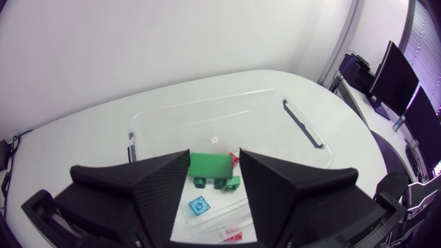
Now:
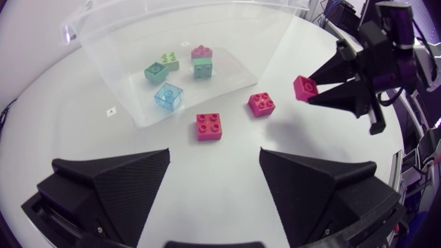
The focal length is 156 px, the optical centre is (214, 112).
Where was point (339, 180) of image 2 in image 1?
on the gripper
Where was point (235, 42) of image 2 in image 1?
hidden
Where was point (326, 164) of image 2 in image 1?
on the gripper
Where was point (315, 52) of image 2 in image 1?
[326, 139]
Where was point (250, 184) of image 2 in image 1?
out of view
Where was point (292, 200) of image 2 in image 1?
on the gripper
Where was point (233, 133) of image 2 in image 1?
[249, 236]
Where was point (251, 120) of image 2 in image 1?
hidden
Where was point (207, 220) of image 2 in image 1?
out of view
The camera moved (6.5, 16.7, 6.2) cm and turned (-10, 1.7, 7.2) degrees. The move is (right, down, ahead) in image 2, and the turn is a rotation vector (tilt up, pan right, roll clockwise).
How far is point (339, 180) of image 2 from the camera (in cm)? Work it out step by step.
Same point in image 1: it moves with the camera, so can't triangulate
Estimated depth: about 3.7 cm
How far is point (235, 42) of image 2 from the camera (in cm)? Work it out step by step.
Same point in image 1: hidden, so can't triangulate
Estimated depth: about 16.4 cm
